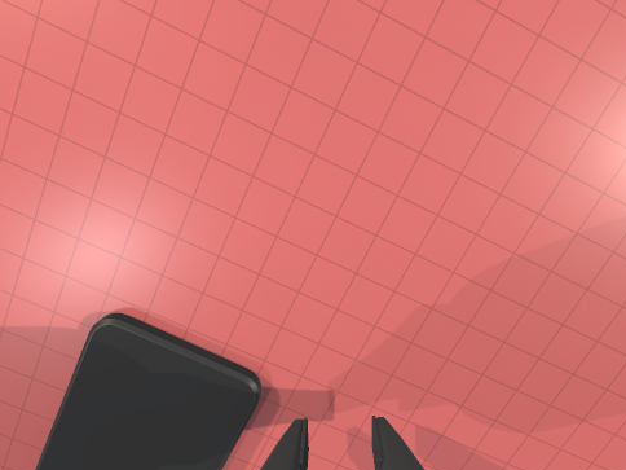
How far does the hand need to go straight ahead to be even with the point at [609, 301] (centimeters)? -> about 1.5 centimeters
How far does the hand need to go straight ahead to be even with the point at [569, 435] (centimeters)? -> about 1.7 centimeters
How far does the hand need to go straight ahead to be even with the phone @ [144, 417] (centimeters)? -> about 0.9 centimeters
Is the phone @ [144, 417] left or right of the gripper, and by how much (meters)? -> left by 0.079 meters
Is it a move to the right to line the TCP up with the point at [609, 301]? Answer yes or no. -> yes
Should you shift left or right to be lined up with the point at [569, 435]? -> right
